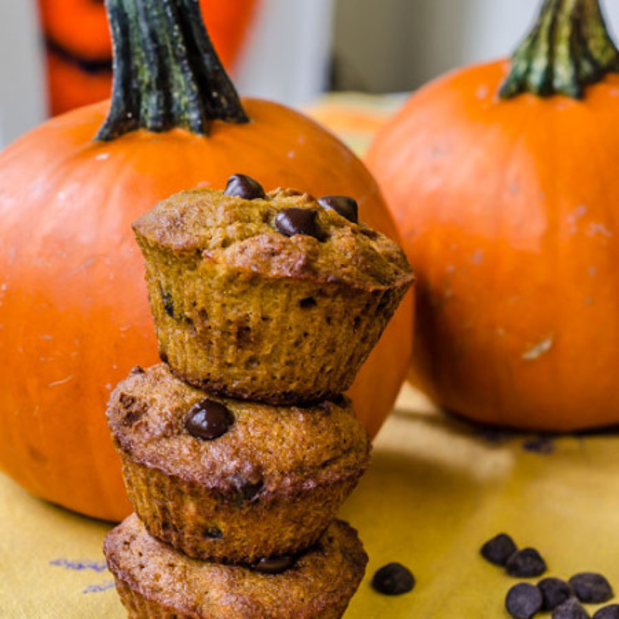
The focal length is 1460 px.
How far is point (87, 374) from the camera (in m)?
0.442
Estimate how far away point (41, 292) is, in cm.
44.3
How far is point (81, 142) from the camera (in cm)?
46.5
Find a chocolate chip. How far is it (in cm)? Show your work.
Position in the image: (299, 223)
Edges: (275, 218), (323, 231)
Size in the image = √((323 − 275)² + (231 − 218)²) = 50 px
Actual size ≈ 1.2 cm
Depth = focal length × actual size ÷ size in the image = 1460 × 1.2 ÷ 50 = 35.0 cm
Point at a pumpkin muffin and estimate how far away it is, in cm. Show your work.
Position in the image: (268, 290)
Edges: (147, 266), (392, 312)
Size in the image = √((392 − 147)² + (312 − 266)²) = 249 px
Actual size ≈ 6.0 cm
Depth = focal length × actual size ÷ size in the image = 1460 × 6.0 ÷ 249 = 35.2 cm
